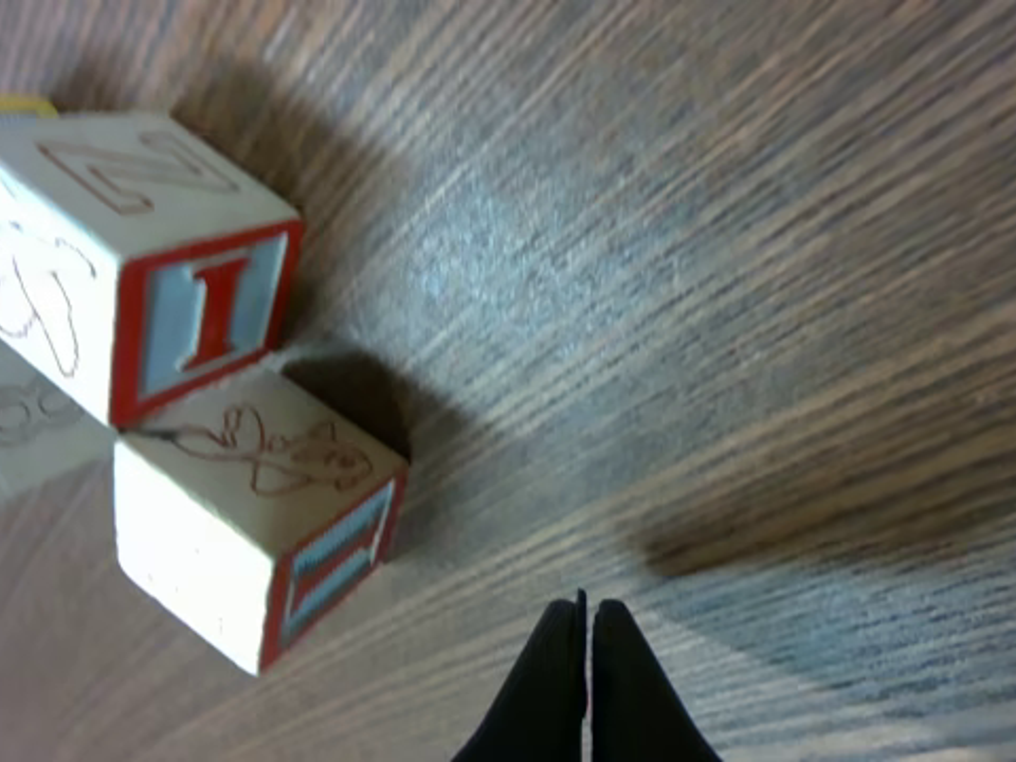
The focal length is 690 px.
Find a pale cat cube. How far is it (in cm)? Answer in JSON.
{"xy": [125, 244], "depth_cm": 8.1}
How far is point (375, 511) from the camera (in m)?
0.111
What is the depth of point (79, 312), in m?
0.086
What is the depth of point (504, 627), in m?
0.121
